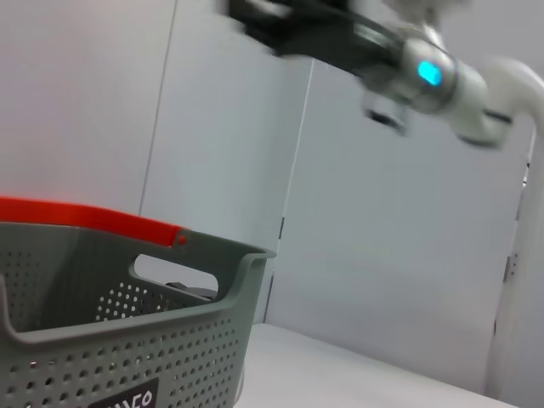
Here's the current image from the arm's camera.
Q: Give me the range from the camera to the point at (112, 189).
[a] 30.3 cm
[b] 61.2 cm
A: b
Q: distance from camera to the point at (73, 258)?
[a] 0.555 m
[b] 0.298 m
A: a
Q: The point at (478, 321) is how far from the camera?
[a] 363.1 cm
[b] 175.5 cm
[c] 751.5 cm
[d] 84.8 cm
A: d
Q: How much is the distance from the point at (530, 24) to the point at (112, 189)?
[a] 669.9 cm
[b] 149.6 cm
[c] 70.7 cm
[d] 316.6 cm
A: c
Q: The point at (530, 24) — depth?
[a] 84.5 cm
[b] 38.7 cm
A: a
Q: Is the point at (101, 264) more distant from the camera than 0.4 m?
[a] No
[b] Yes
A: b
